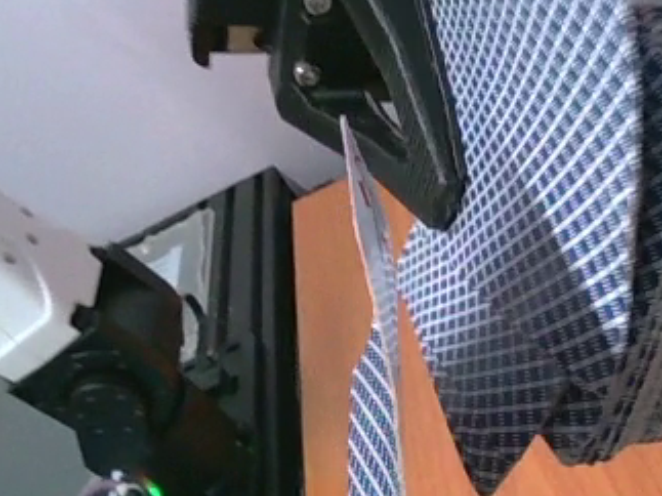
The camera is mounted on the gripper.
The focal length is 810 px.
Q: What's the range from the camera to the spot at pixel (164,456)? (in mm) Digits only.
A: 429
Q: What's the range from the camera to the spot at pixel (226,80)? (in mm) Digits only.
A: 670
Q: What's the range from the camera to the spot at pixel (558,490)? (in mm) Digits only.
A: 365
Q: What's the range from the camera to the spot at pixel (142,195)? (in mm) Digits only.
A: 742
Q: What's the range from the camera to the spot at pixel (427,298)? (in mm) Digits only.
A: 171
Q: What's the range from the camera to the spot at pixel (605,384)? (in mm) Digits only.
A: 104
